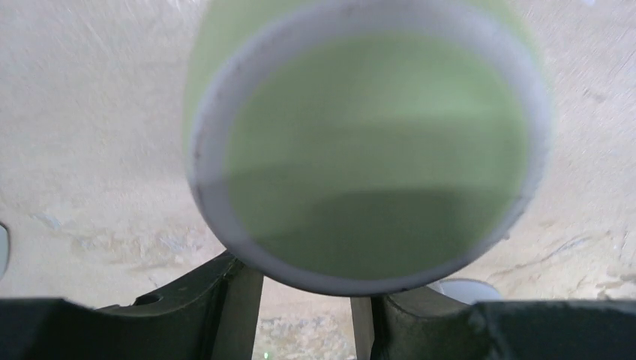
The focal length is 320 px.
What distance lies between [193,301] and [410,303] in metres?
0.047

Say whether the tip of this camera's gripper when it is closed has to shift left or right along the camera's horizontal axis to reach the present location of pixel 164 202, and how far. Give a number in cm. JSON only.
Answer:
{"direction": "left", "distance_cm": 8.2}

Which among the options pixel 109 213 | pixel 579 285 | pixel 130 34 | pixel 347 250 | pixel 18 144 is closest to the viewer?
pixel 347 250

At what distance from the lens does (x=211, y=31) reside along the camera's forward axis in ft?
0.419

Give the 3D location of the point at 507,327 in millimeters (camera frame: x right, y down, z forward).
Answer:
(18, 14, 32)

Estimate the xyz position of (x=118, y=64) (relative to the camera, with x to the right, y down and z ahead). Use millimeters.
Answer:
(-88, -51, 137)

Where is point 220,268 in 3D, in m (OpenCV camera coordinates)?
(-0.030, 0.025, 0.095)

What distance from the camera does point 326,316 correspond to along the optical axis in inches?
9.94

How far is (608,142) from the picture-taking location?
16.4cm

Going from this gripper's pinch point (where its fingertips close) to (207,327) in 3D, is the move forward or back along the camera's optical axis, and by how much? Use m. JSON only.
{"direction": "back", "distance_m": 0.078}

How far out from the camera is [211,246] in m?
0.203

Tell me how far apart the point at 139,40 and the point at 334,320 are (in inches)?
8.89

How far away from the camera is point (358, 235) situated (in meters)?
0.069

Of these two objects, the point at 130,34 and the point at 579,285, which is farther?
the point at 579,285

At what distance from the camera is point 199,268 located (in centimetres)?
9.6

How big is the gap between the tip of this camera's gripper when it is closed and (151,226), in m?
0.105

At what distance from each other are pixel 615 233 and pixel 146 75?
28.4 cm

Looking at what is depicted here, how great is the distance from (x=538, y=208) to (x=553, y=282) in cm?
8.3

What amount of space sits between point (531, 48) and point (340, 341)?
24.9 centimetres

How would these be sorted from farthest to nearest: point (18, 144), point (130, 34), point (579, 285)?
point (579, 285), point (18, 144), point (130, 34)

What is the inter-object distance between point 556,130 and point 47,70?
0.781 feet

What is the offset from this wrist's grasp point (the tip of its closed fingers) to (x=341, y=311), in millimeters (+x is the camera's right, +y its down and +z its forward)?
(22, 75, 100)

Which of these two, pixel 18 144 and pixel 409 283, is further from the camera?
pixel 18 144

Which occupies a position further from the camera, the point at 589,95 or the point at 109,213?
the point at 109,213

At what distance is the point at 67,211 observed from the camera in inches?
7.25

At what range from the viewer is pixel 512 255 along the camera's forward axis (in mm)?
214

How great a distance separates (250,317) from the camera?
113 mm
